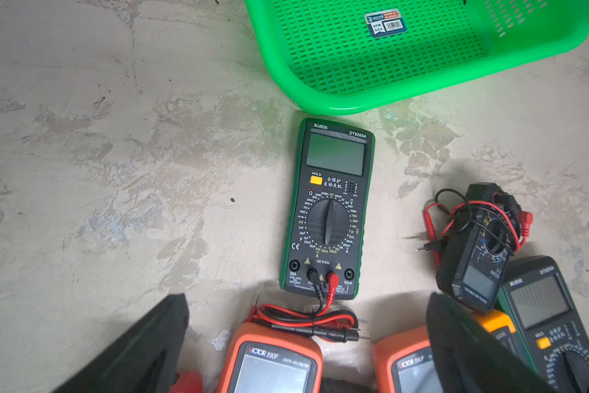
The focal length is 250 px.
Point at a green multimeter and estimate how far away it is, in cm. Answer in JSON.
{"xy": [324, 239], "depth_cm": 25.1}
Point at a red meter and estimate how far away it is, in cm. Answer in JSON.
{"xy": [273, 361], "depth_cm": 20.8}
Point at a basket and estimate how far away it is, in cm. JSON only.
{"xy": [382, 22], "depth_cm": 34.2}
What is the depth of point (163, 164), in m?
0.26
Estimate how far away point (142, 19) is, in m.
0.29
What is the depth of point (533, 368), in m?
0.25
